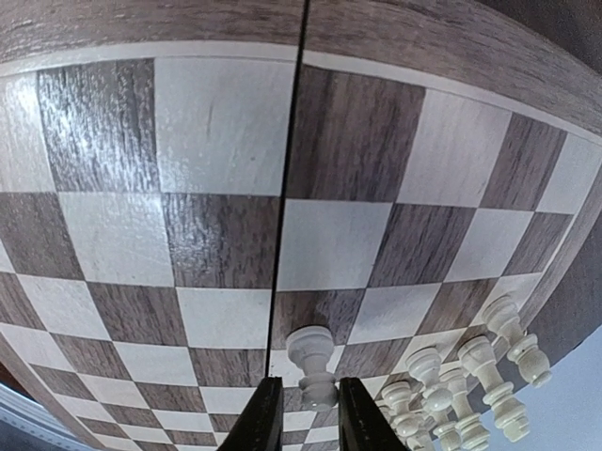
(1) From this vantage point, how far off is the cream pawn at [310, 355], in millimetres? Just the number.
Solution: 97
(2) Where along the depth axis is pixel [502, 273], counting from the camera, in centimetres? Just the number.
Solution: 10.9
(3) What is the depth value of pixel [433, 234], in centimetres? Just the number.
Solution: 8.9
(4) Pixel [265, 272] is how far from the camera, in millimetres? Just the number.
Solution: 87
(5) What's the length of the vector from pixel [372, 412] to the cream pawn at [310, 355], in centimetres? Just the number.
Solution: 3.2
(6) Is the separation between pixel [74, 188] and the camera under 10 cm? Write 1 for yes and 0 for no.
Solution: 1
